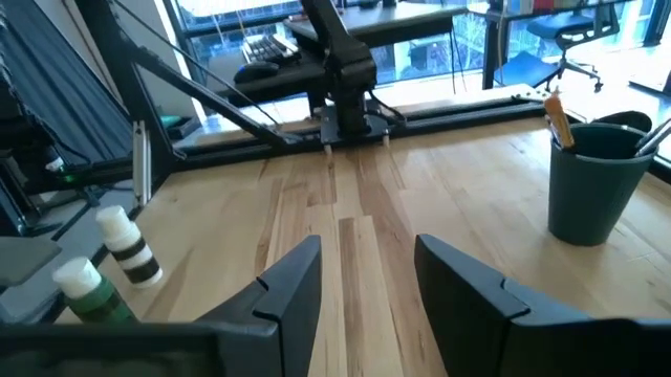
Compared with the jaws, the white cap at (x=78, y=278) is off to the left.
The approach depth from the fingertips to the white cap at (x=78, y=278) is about 5.3in.
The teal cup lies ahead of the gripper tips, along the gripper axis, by 7.2in.
